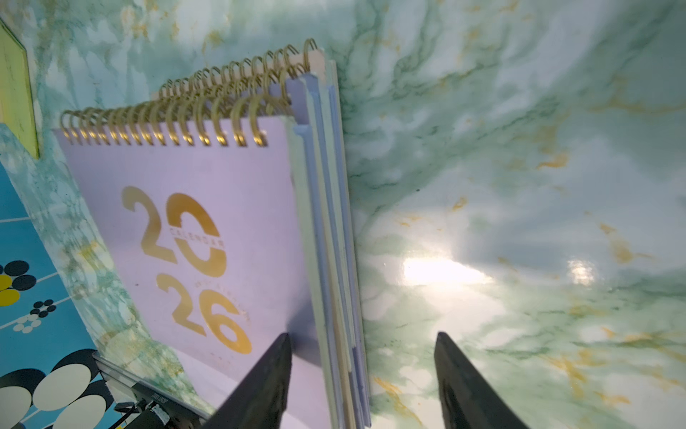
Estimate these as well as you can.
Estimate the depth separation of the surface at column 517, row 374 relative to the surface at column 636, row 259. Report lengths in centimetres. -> Approximately 3.1 centimetres
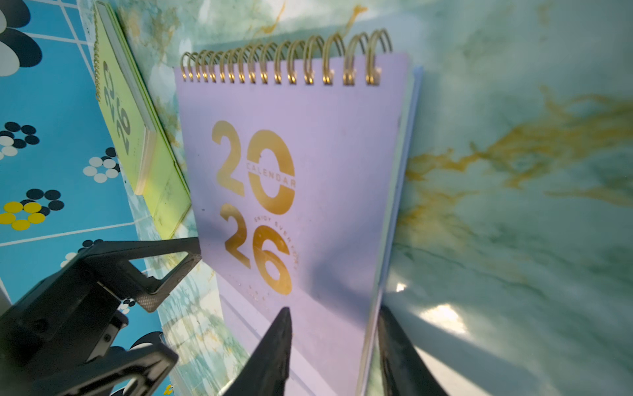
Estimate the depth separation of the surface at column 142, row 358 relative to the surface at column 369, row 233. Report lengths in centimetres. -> Approximately 3.1 centimetres
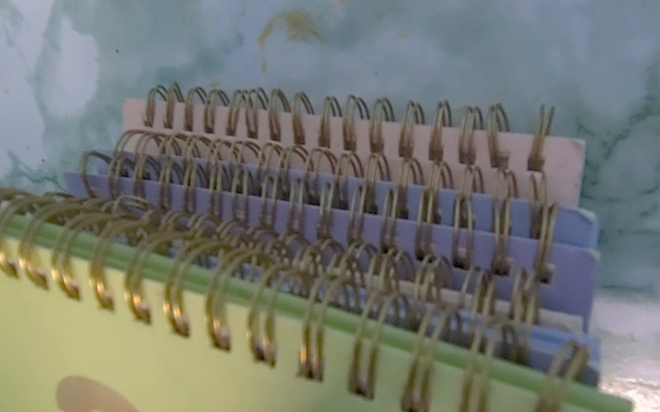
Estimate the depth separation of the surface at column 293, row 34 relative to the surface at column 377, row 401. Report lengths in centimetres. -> Approximately 8.5 centimetres
